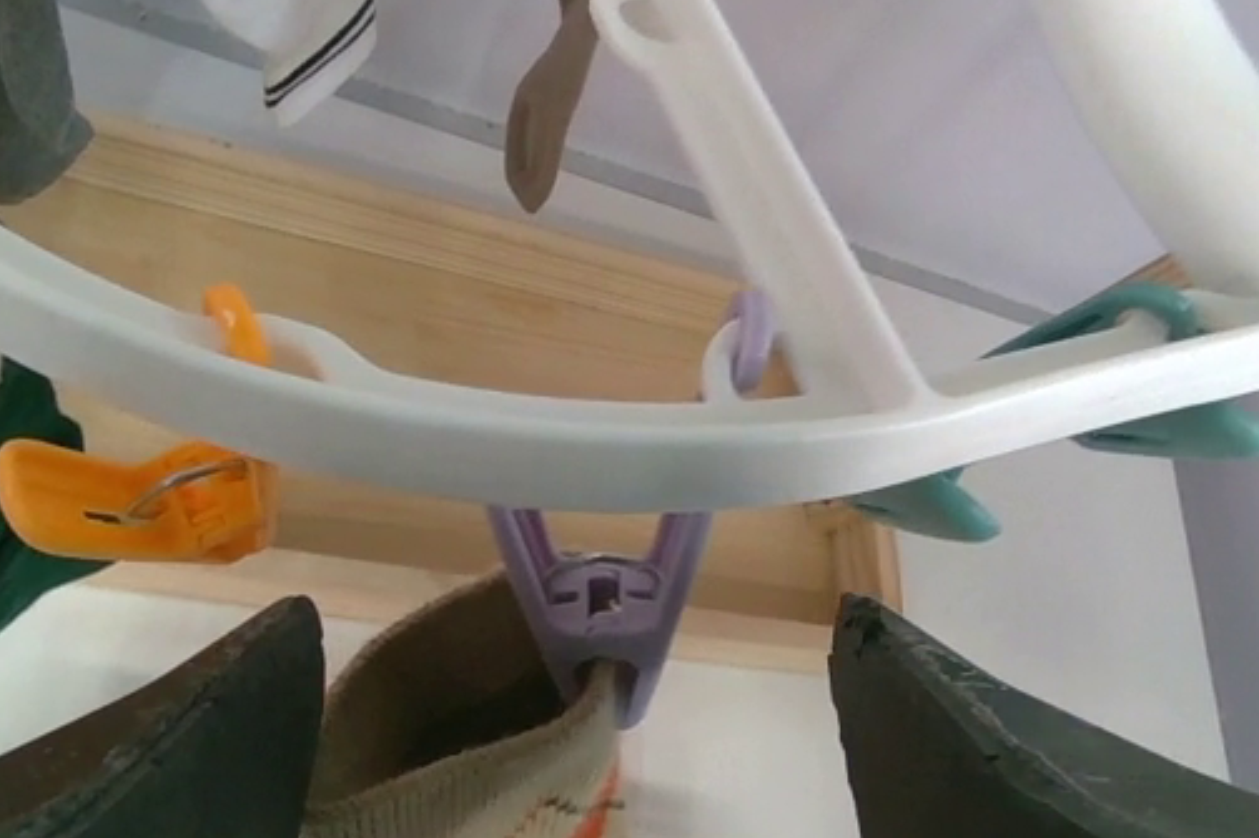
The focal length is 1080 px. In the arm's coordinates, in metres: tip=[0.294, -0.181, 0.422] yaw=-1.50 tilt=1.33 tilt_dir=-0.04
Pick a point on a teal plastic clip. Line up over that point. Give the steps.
Teal plastic clip: pixel (1190, 430)
Spot straight below the gripper: (576, 624)
Error right in the picture ≈ 0.067 m
Error up in the picture ≈ 0.020 m
Picture right, in the arm's axes = (cos(yaw), sin(yaw)) = (cos(-1.50), sin(-1.50)) = (0.071, -0.997)
Picture up, in the arm's axes = (-sin(yaw), cos(yaw)) = (0.997, 0.071)
Move = error right * picture right + error up * picture up = 0.067 * (0.071, -0.997) + 0.020 * (0.997, 0.071) = (0.025, -0.065) m
Target = tip + move = (0.294, -0.181) + (0.025, -0.065) = (0.319, -0.246) m
Length of the move = sqrt(0.025^2 + (-0.065)^2) = 0.070 m
Already lined up (within 0.02 m)? 0.070 >= 0.02, so no
